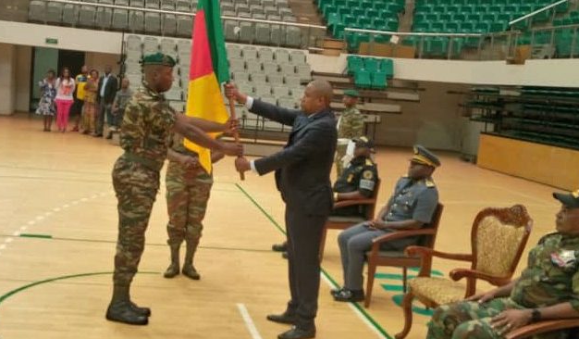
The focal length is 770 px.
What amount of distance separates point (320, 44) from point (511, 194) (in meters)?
7.91

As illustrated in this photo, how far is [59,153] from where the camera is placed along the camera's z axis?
46.3 feet

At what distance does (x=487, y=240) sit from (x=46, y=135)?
13.5 meters

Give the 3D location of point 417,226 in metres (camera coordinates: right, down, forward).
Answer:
(0.99, 0.44, 5.97)

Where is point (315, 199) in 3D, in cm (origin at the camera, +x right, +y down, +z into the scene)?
(17, 20, 506)

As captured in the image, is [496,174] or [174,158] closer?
[174,158]

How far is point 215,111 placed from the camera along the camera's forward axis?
18.4 feet

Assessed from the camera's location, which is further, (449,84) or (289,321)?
(449,84)

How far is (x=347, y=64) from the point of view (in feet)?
65.5

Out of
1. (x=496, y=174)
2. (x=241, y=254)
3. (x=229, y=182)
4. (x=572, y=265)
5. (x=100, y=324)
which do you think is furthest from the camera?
(x=496, y=174)

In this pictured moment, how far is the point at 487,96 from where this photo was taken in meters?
19.7

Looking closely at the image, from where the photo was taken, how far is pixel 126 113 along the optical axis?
5.07 metres

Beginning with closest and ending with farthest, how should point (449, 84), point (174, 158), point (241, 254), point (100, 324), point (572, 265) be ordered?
point (572, 265) < point (100, 324) < point (174, 158) < point (241, 254) < point (449, 84)

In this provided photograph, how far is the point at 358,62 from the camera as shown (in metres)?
19.9

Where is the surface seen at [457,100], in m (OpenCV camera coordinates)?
(4.94, -2.03, 22.69)

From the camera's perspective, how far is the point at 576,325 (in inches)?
155

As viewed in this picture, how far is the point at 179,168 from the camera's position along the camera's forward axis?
20.5ft

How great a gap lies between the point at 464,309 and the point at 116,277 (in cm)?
231

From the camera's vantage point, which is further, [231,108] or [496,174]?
[496,174]

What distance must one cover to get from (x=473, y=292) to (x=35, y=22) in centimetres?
1616

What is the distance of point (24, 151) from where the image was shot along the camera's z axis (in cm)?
1382

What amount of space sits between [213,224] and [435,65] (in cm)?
1235

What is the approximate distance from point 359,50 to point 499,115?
13.2ft
